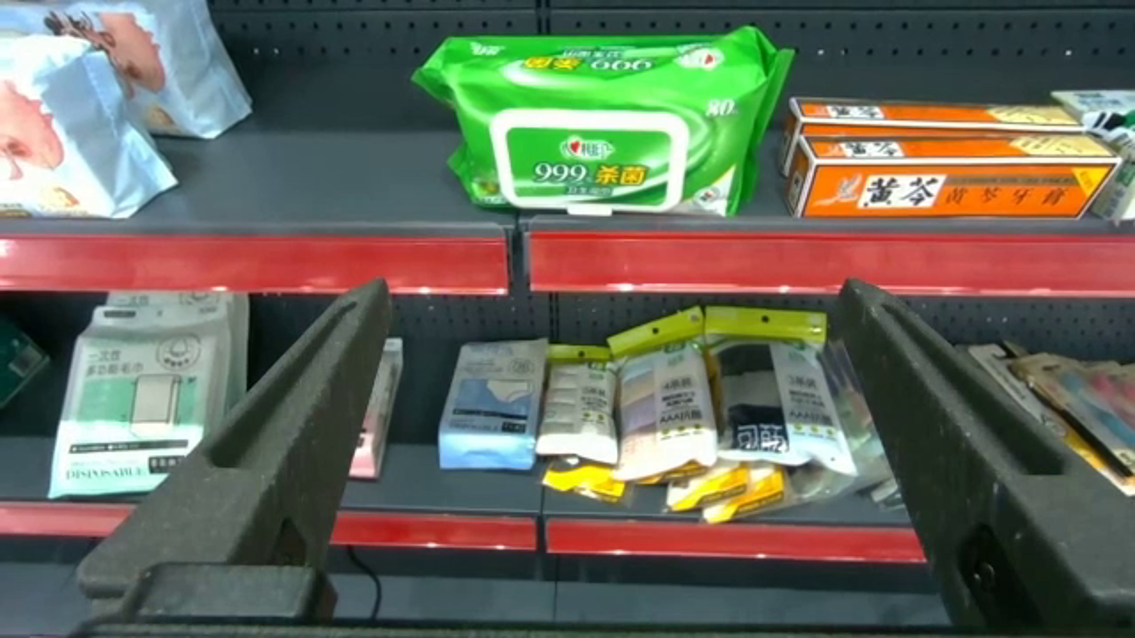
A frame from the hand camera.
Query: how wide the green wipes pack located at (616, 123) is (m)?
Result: around 0.104 metres
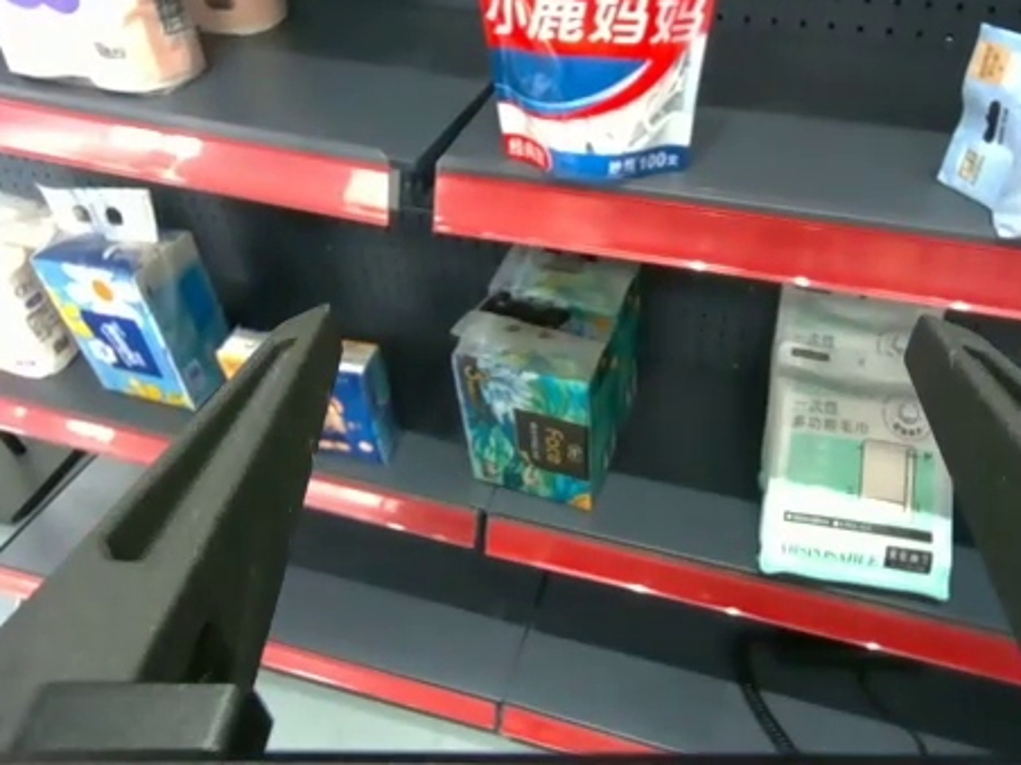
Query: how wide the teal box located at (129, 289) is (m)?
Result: around 0.147 metres
